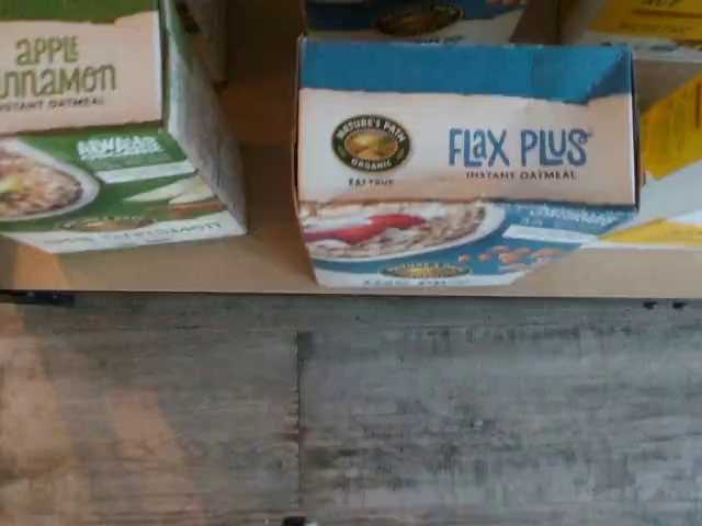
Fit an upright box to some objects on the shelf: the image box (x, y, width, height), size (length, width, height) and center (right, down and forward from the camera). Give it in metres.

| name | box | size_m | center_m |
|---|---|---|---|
| blue oatmeal box | [296, 39, 342, 248] | [0.122, 0.077, 0.203] | [0.041, -0.031, 0.342] |

